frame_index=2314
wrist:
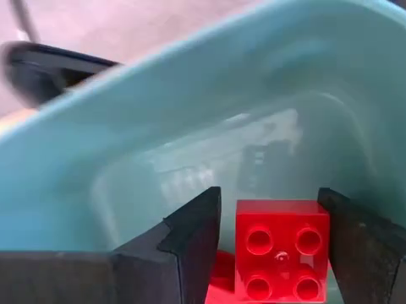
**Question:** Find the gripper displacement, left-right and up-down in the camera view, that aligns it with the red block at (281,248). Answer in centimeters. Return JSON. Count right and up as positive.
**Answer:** {"right_cm": 0.3, "up_cm": -0.5}

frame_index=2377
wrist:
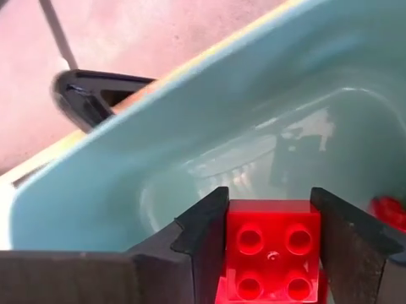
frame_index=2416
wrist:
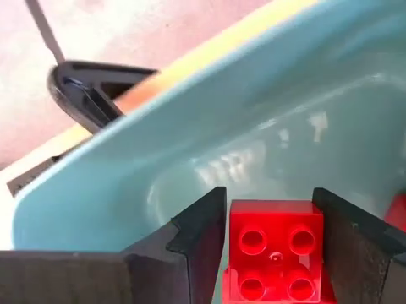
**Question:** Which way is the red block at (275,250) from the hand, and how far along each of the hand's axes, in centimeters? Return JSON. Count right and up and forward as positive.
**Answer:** {"right_cm": 0.0, "up_cm": -0.4, "forward_cm": -2.4}

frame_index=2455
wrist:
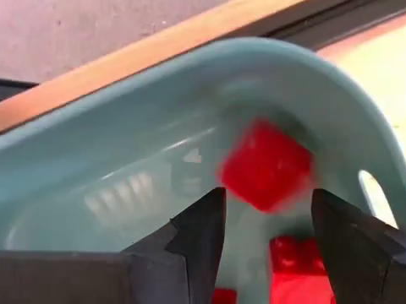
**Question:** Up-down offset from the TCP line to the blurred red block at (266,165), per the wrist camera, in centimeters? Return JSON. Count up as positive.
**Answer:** {"up_cm": 0.5}

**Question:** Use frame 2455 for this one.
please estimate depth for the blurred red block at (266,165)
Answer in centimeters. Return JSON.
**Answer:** {"result_cm": 13.4}

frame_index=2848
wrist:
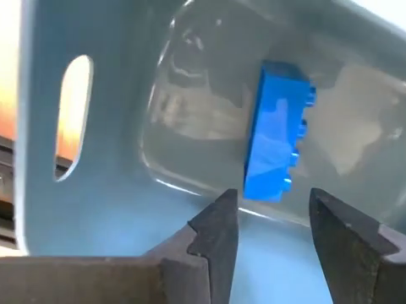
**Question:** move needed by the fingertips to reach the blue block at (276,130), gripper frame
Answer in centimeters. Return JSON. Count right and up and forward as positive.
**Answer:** {"right_cm": 0.5, "up_cm": 2.2, "forward_cm": 3.1}

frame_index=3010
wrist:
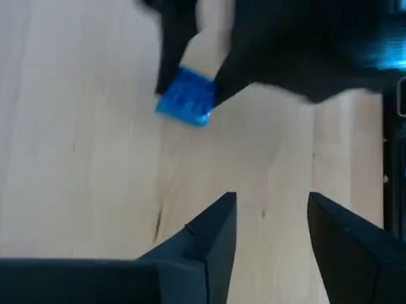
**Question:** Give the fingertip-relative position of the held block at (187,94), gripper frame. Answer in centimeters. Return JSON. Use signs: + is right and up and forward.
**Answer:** {"right_cm": -4.9, "up_cm": 3.0, "forward_cm": 9.1}

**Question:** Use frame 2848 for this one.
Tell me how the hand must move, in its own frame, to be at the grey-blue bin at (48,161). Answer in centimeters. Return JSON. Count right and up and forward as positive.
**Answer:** {"right_cm": -7.4, "up_cm": 2.3, "forward_cm": -1.4}

